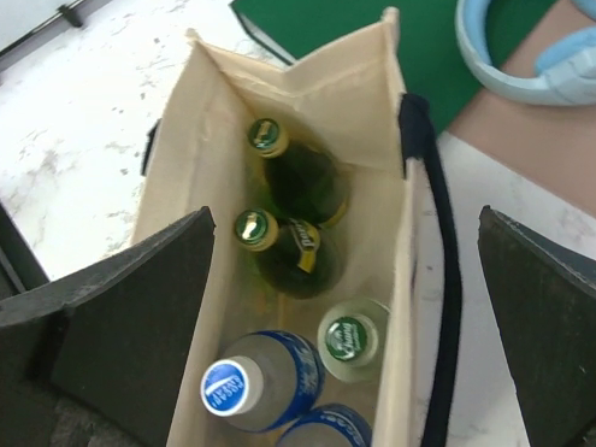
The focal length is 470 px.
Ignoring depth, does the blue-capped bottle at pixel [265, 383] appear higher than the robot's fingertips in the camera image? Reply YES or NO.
NO.

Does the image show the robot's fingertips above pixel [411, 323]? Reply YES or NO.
YES.

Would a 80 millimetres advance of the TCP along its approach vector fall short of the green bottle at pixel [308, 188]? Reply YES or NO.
YES.

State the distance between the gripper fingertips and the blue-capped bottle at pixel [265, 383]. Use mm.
Approximately 188 millimetres.

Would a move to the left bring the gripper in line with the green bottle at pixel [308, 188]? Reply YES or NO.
YES.

